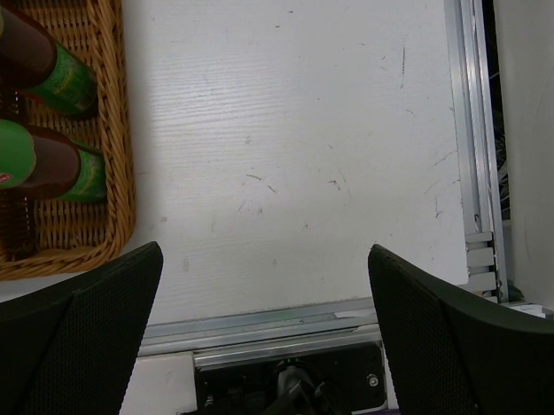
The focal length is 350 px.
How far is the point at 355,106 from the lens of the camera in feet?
1.231

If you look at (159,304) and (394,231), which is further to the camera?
(394,231)

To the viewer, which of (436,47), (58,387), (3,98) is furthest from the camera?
(436,47)

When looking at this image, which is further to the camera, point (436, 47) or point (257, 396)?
point (436, 47)

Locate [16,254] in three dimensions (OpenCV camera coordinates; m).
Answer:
(-0.230, 0.041, 0.303)

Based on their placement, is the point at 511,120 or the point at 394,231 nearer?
the point at 394,231

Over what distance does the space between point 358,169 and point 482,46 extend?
230mm

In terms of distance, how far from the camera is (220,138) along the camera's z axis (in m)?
0.361

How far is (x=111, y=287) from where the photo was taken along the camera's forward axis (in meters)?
0.105

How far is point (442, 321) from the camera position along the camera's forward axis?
3.22 inches

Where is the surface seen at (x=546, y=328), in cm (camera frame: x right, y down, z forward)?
(4.8, 2.2, 6.1)

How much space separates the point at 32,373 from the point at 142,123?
0.318 metres

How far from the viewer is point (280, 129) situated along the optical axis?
0.367 m

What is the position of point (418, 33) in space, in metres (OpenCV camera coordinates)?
(0.157, -0.192, 0.382)

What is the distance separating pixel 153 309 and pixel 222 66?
0.261 meters

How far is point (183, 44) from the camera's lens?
0.357 metres

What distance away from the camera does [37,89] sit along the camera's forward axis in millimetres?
264

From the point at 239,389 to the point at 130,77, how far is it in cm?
34.1

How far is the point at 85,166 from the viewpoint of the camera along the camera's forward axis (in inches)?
10.56

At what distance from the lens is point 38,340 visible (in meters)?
0.073

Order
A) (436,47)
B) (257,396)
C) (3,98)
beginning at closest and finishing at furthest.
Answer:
1. (3,98)
2. (257,396)
3. (436,47)

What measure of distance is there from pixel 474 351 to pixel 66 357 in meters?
0.092

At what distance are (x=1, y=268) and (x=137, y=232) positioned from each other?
113 mm
